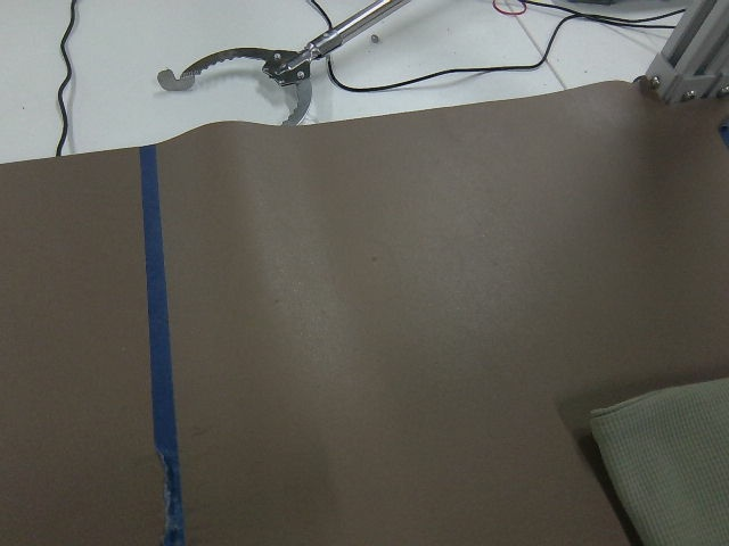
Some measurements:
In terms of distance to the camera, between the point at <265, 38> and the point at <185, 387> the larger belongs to the point at <265, 38>.
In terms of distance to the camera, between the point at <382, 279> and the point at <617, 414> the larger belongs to the point at <382, 279>.
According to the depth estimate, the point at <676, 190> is 35.1 centimetres from the camera.
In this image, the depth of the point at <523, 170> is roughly 35.3 centimetres.
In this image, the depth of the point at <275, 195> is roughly 32.8 centimetres.
